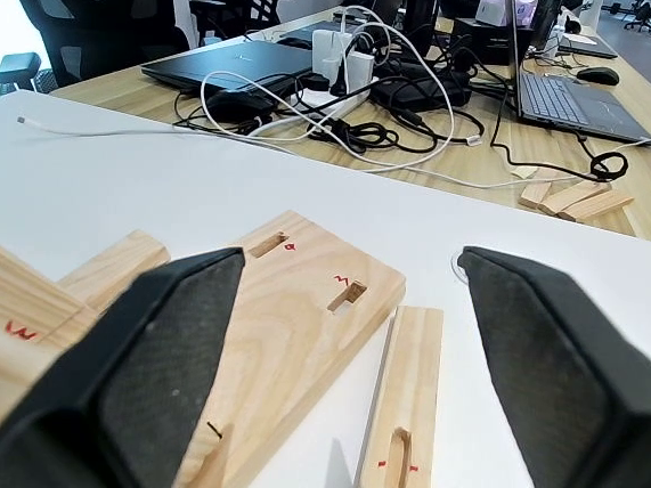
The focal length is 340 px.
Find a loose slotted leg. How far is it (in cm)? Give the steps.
Position in the image: (403, 398)
Edges: (379, 396), (435, 401)
Span in the image = √((435 - 379)² + (401 - 396)²) = 56 px
Real span ≈ 3.5 cm
Distance from the camera = focal length · real span / span in the image = 340 · 3.5 / 56 = 21.2 cm
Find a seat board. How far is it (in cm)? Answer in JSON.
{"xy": [296, 307], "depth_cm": 24.8}
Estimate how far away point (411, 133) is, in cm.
58.2
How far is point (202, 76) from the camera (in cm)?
62.5
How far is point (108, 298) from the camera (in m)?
0.248
